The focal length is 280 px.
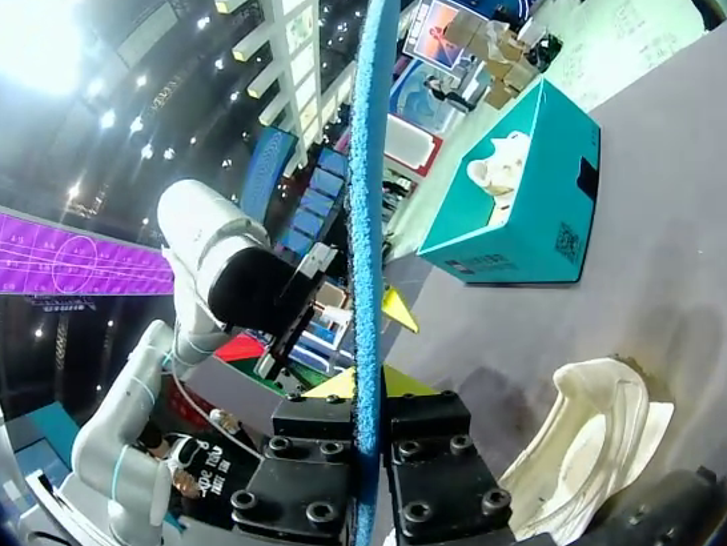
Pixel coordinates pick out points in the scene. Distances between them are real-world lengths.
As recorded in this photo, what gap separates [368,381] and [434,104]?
8827 mm

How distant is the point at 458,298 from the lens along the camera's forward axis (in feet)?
2.140

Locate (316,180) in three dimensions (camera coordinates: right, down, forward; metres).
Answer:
(-1.407, -2.727, 7.948)

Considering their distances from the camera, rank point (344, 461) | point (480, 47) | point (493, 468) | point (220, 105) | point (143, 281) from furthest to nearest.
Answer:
1. point (143, 281)
2. point (220, 105)
3. point (480, 47)
4. point (493, 468)
5. point (344, 461)

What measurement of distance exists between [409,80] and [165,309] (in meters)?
9.889

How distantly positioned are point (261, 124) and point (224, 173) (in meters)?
1.829

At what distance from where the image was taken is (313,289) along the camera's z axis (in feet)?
0.777

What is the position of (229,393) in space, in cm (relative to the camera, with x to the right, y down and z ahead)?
(-251.4, 226.8, 452.6)

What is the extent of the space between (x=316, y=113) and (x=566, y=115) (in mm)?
9115

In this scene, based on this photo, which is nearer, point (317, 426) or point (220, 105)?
point (317, 426)

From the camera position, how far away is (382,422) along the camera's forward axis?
0.267 ft

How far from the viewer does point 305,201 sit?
7.934 metres

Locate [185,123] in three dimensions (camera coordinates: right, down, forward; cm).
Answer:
(-415.6, -342.3, 490.4)

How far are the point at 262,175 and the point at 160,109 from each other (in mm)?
3772

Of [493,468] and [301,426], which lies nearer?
[301,426]

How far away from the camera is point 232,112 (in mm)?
5961

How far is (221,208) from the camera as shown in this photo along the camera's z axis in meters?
0.282

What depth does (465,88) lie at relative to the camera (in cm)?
555.7

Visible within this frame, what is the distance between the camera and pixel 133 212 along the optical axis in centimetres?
485.6

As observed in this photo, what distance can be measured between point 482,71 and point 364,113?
490.8 centimetres

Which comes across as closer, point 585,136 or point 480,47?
point 585,136

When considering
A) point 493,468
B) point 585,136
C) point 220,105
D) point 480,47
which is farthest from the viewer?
point 220,105

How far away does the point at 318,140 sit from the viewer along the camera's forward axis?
8027 mm
